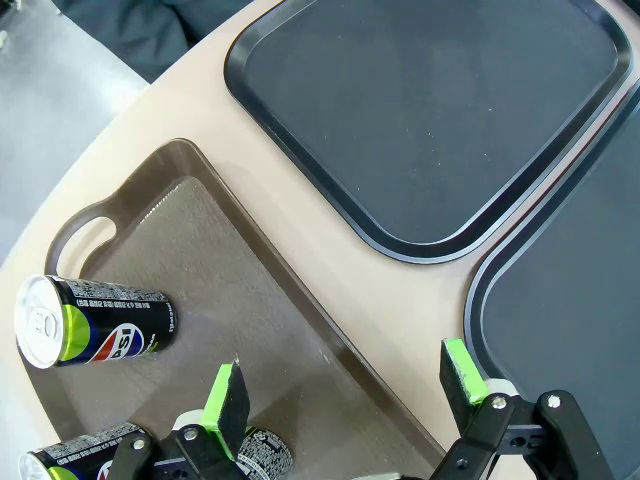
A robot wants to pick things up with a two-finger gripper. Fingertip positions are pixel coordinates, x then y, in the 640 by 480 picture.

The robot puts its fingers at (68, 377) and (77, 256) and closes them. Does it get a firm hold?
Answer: Yes

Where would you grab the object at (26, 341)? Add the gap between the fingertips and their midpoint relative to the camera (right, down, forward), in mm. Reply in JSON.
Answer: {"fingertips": [[70, 259], [81, 380]], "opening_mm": 74, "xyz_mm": [-148, 45, 179]}

